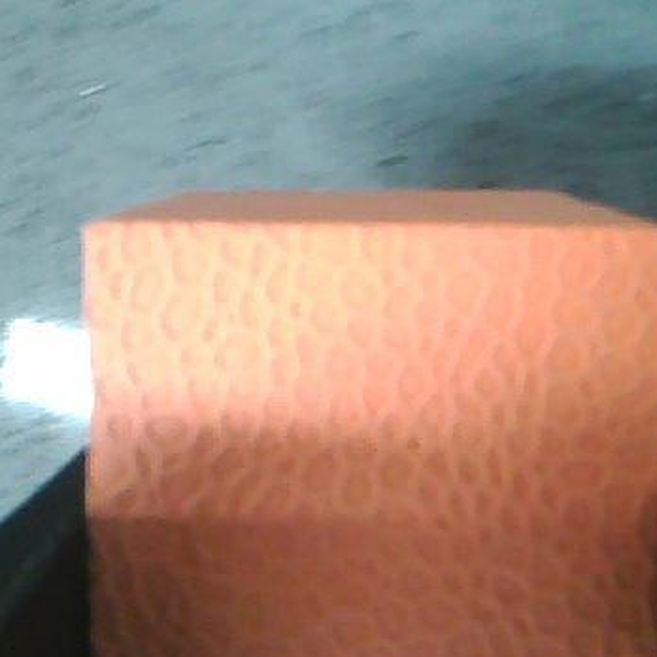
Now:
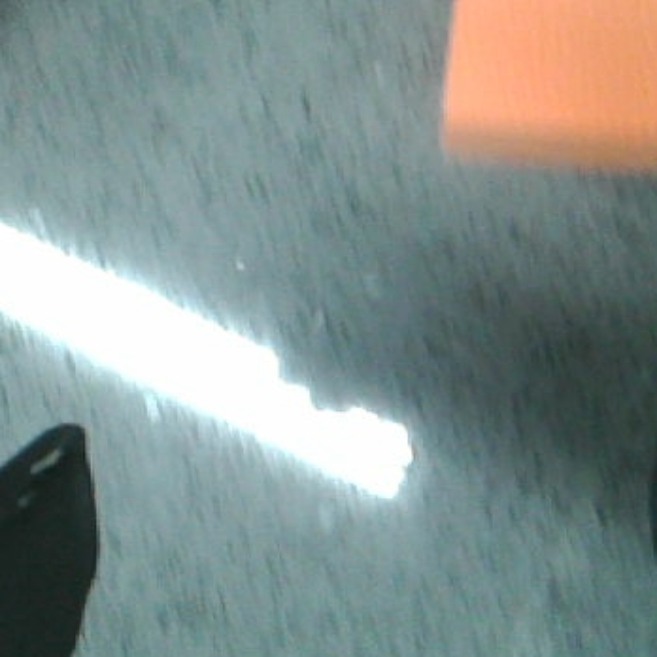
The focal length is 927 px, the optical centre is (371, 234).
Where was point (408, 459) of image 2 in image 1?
out of view
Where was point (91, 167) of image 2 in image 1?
out of view
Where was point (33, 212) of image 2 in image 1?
out of view
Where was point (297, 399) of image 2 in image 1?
out of view
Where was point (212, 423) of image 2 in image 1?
out of view
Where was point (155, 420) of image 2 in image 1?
out of view
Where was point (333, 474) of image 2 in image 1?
out of view
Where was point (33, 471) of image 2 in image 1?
on the gripper
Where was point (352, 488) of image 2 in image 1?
out of view
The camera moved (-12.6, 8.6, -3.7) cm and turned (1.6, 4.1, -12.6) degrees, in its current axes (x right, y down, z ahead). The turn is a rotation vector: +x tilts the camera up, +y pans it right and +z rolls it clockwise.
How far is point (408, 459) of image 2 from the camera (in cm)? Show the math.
Match in image 1: out of view, so can't triangulate
Depth ~ 26.0 cm
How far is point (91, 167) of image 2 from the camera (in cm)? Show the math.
Match in image 1: out of view, so can't triangulate
Depth ~ 26.8 cm
